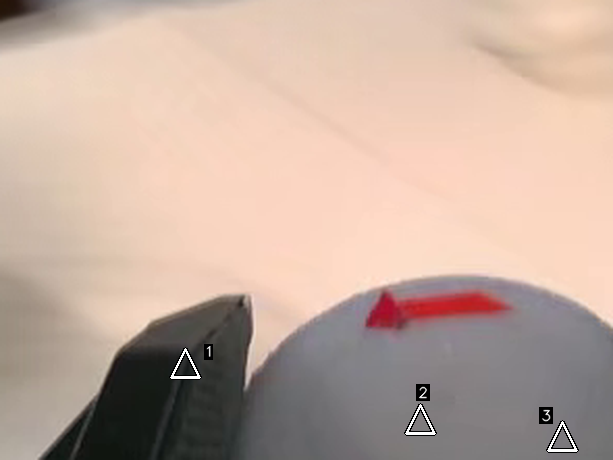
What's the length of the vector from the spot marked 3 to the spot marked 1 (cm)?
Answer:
Best guess: 3.7 cm.
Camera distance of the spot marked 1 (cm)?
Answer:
7.4 cm.
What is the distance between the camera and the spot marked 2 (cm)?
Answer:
8.1 cm.
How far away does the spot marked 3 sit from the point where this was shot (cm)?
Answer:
I'd estimate 7.7 cm.
